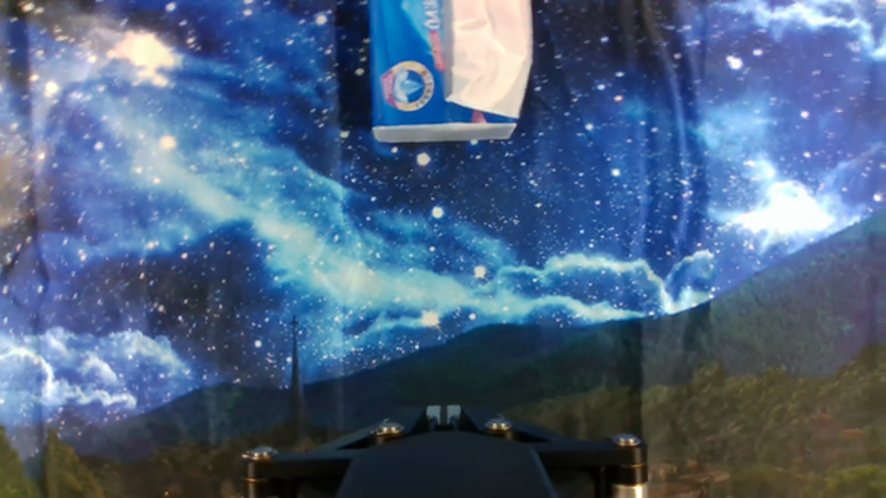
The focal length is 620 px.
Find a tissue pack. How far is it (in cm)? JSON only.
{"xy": [450, 46], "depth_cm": 39.0}
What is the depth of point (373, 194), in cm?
43.8
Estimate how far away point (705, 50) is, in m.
0.453
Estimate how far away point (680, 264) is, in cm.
45.4
